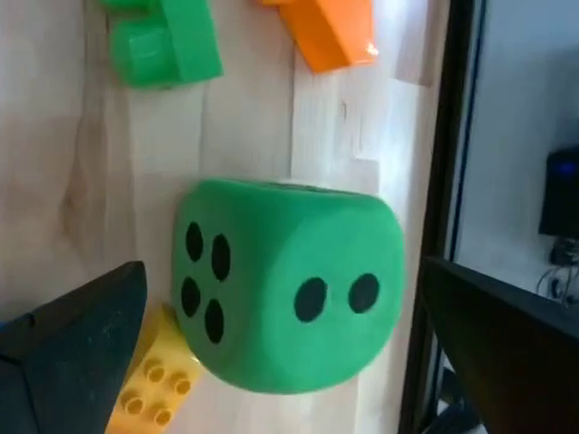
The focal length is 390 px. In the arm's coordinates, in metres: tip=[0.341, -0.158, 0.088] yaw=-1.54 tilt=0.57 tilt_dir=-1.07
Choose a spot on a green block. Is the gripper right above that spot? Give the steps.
Green block: at (288, 267)
Where the gripper would land: (233, 256)
Gap right in the picture ≈ 0.014 m
Gap up in the picture ≈ -0.002 m
Picture right, in the arm's axes = (cos(yaw), sin(yaw)) = (cos(-1.54), sin(-1.54)) = (0.031, -1.000)
Picture up, in the arm's axes = (-sin(yaw), cos(yaw)) = (1.000, 0.031)
Move = gap right * picture right + gap up * picture up = 0.014 * (0.031, -1.000) + (-0.002) * (1.000, 0.031) = (-0.002, -0.014) m
Goal = tip + move = (0.341, -0.158) + (-0.002, -0.014) = (0.339, -0.172) m
Distance to move = sqrt((-0.002)^2 + (-0.014)^2) = 0.014 m
Lined up (within 0.02 m)? 0.014 < 0.02, so yes
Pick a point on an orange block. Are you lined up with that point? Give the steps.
Orange block: at (328, 23)
Where the gripper would land: (233, 256)
Gap right in the picture ≈ 0.066 m
Gap up in the picture ≈ 0.101 m
Picture right, in the arm's axes = (cos(yaw), sin(yaw)) = (cos(-1.54), sin(-1.54)) = (0.031, -1.000)
Picture up, in the arm's axes = (-sin(yaw), cos(yaw)) = (1.000, 0.031)
Move = gap right * picture right + gap up * picture up = 0.066 * (0.031, -1.000) + 0.101 * (1.000, 0.031) = (0.103, -0.063) m
Goal = tip + move = (0.341, -0.158) + (0.103, -0.063) = (0.444, -0.221) m
Distance to move = sqrt(0.103^2 + (-0.063)^2) = 0.121 m
Lined up (within 0.02 m)? 0.121 >= 0.02, so no
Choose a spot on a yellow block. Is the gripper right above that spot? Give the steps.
Yellow block: at (165, 368)
Where the gripper would land: (233, 256)
Gap right in the picture ≈ -0.012 m
Gap up in the picture ≈ -0.061 m
Picture right, in the arm's axes = (cos(yaw), sin(yaw)) = (cos(-1.54), sin(-1.54)) = (0.031, -1.000)
Picture up, in the arm's axes = (-sin(yaw), cos(yaw)) = (1.000, 0.031)
Move = gap right * picture right + gap up * picture up = -0.012 * (0.031, -1.000) + (-0.061) * (1.000, 0.031) = (-0.061, 0.010) m
Goal = tip + move = (0.341, -0.158) + (-0.061, 0.010) = (0.280, -0.148) m
Distance to move = sqrt((-0.061)^2 + 0.010^2) = 0.062 m
Lined up (within 0.02 m)? 0.062 >= 0.02, so no
